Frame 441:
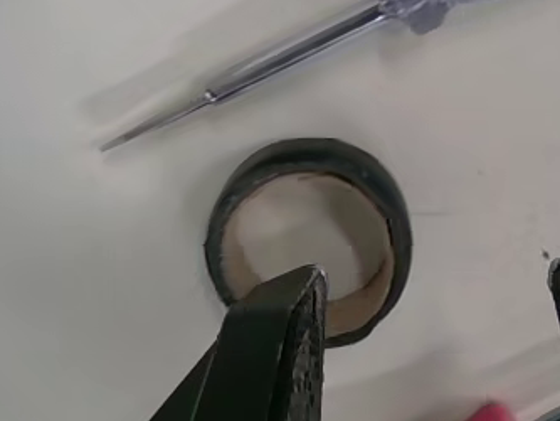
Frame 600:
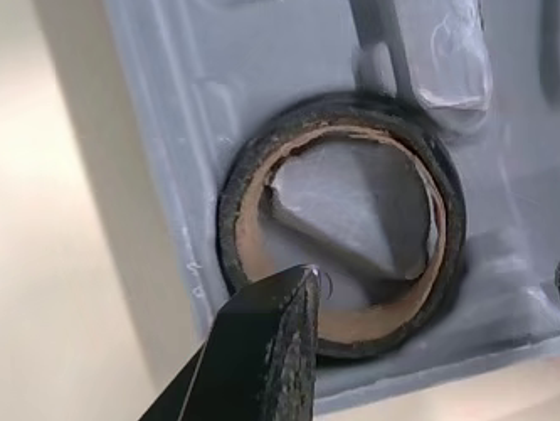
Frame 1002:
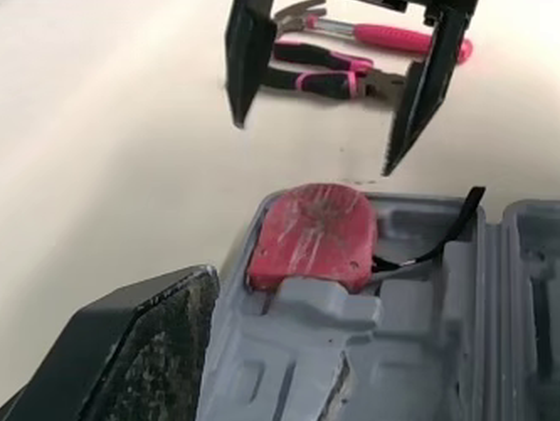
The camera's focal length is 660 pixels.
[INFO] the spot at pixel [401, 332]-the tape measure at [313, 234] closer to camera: The spot at pixel [401, 332].
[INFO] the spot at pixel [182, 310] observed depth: 9.0 cm.
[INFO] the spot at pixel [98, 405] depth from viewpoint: 6.5 cm.
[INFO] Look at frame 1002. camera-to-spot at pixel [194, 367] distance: 9.2 cm.
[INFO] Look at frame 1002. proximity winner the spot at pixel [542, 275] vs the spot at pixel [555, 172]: The spot at pixel [542, 275].
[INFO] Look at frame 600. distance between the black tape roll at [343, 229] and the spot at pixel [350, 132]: 1.6 cm.
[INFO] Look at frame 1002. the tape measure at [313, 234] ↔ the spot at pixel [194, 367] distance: 22.1 cm.
